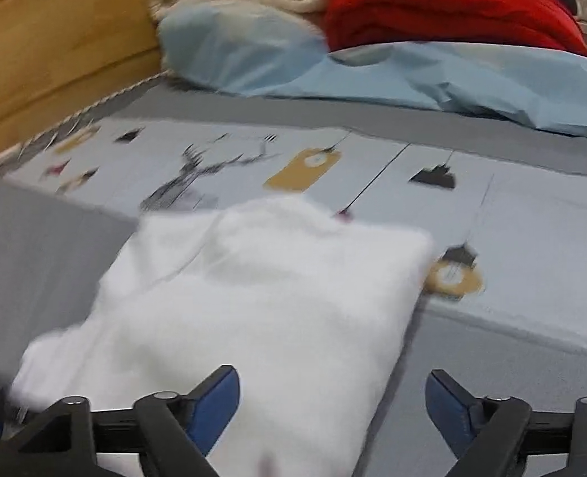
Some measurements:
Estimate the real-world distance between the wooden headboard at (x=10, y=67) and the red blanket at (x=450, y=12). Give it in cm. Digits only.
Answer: 105.2
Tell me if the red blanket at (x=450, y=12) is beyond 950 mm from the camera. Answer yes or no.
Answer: no
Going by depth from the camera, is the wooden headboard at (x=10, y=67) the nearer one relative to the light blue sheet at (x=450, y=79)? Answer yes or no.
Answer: no
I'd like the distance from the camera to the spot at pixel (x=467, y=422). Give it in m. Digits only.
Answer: 0.086
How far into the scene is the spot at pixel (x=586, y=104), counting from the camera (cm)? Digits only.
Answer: 56.8
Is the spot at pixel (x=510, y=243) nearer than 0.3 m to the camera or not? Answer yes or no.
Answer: no
